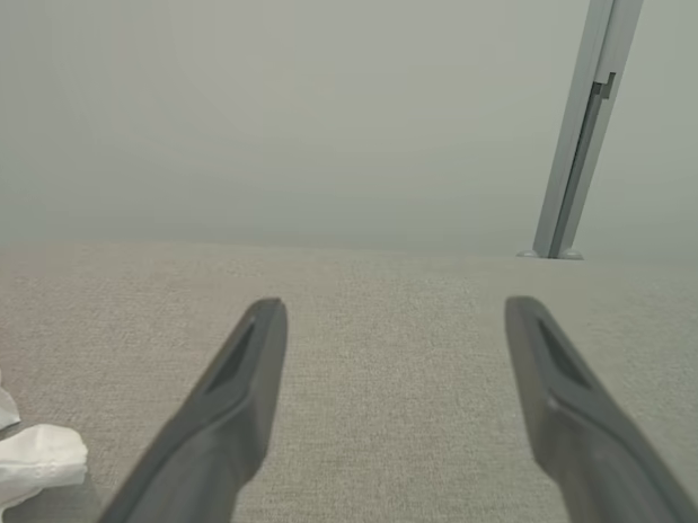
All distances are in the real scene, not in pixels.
The distance of point x=349, y=335 from point x=528, y=197 is about 51 cm.
The distance of point x=677, y=193 from point x=400, y=133 is about 43 cm.
The distance of point x=19, y=440 from point x=352, y=379 is about 16 cm.
Measured from the camera, the closer of point x=570, y=176 and point x=19, y=440 is point x=19, y=440.
